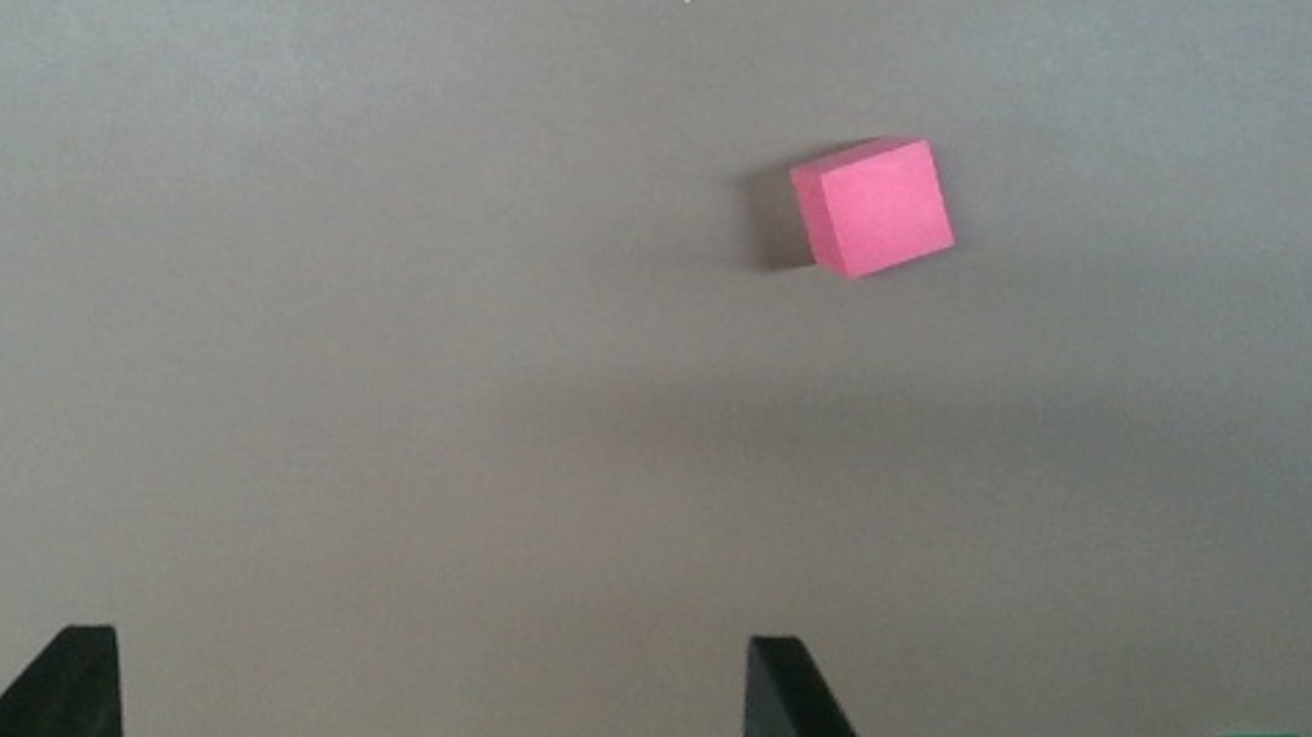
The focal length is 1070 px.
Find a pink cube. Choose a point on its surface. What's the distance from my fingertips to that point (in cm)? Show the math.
Where the fingertips would meet: pixel (434, 695), depth ~ 16.4 cm
Pink cube: pixel (867, 199), depth ~ 56.1 cm
Forward = object depth - fingertip depth = 56.1 - 16.4 = 39.7 cm
Right of the fingertips ~ 20.4 cm
Down from the fingertips ~ -11.1 cm
Total distance = sqrt(forward**2 + right**2 + down**2) = sqrt(39.7**2 + 20.4**2 + (-11.1)**2) = 46.0 cm
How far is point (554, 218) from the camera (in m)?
0.626
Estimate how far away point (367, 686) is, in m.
0.677
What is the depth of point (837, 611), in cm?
66.4
